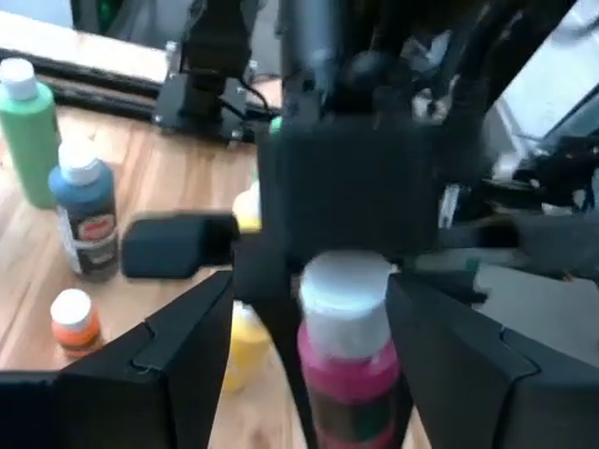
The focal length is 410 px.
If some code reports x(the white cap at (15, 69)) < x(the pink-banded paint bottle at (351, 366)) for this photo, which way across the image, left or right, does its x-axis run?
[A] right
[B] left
[A] right
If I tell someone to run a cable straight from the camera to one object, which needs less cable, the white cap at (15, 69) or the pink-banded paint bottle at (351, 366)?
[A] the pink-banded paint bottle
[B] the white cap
[A] the pink-banded paint bottle
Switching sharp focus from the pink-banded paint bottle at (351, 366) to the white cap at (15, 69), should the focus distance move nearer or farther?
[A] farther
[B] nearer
[A] farther
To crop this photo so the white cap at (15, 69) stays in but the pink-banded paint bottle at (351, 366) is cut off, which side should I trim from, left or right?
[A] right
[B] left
[A] right
